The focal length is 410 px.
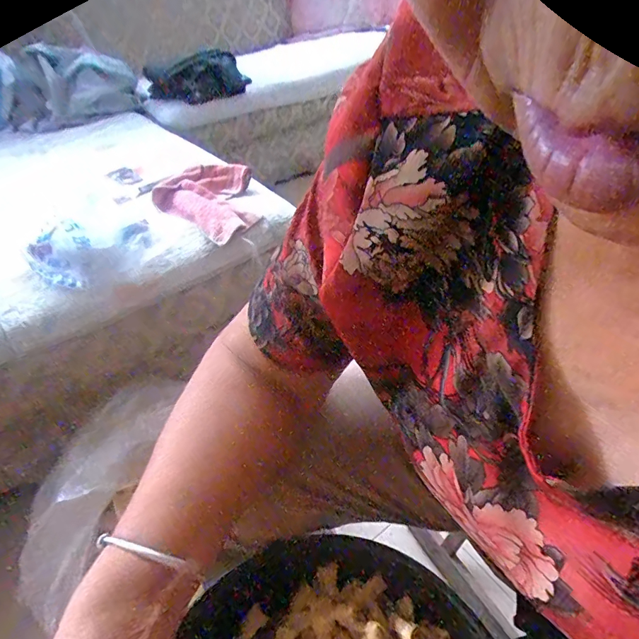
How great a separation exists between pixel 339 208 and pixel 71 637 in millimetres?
239

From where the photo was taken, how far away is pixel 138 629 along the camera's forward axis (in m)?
0.204

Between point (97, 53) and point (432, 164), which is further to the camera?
point (97, 53)

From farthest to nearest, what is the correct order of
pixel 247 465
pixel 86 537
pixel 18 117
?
pixel 18 117
pixel 86 537
pixel 247 465

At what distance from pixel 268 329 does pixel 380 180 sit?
0.142 metres

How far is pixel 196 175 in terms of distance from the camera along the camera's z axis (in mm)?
852

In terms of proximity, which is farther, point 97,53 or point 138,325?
point 97,53

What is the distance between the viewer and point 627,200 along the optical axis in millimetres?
150

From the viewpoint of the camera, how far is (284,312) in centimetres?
28.7

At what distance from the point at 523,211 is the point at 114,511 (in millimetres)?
691

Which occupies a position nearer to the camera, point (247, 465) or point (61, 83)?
point (247, 465)

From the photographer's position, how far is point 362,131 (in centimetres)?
20.5

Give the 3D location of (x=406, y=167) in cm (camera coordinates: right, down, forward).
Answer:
(4.0, -7.0, 19.1)

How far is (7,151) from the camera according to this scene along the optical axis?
1.275 metres

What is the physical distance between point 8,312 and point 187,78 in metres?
1.072

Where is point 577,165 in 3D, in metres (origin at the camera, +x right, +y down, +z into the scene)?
(0.098, -0.059, 0.157)

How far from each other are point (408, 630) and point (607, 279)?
0.366 metres

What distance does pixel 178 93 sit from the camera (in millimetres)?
1399

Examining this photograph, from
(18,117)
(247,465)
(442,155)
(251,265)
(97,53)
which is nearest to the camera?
(442,155)

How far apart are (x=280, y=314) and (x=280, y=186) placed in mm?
1667

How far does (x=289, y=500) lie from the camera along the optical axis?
14.46 inches

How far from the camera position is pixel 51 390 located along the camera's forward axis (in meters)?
0.678

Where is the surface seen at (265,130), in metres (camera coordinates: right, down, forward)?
(-0.221, -0.772, 1.688)
